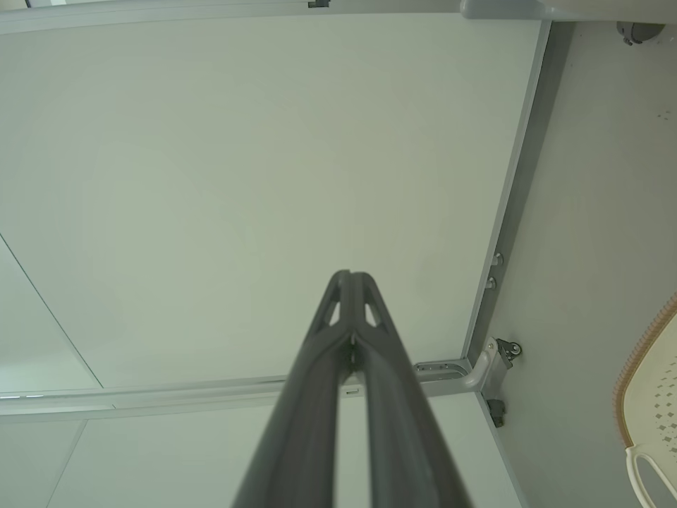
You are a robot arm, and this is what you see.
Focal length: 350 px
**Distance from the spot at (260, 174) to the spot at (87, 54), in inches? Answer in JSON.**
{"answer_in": 14.4}

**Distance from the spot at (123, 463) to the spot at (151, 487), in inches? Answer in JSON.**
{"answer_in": 4.5}

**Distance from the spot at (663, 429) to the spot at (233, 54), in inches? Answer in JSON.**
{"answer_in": 33.2}

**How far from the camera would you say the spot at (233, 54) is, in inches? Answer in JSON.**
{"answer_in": 24.4}

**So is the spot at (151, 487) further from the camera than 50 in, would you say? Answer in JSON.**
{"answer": false}

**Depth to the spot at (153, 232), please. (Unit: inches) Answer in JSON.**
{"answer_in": 31.5}

